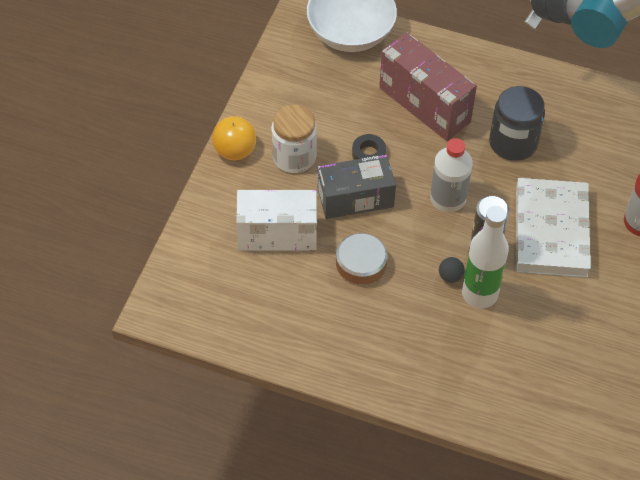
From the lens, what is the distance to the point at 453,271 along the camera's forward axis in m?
2.303

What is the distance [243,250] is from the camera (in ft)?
7.760

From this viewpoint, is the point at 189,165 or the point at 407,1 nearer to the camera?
the point at 189,165

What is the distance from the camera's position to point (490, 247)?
2176 millimetres

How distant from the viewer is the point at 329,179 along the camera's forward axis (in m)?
2.367

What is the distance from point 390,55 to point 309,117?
19.8 cm

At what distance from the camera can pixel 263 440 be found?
2.849 m

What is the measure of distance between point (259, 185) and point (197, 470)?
68.2 centimetres

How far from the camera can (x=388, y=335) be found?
227.9 centimetres

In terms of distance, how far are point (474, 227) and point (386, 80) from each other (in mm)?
378

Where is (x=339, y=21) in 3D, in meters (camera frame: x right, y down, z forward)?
(0.037, -0.410, 2.645)

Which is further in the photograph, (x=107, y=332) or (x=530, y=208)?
(x=107, y=332)

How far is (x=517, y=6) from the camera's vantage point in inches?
138.03

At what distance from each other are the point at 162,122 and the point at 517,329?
1.289 metres

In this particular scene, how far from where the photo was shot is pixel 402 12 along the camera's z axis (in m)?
3.491

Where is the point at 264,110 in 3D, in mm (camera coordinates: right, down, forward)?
(-100, -233, 2531)

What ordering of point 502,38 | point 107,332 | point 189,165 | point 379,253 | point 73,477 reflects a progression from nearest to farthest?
point 379,253
point 73,477
point 107,332
point 189,165
point 502,38
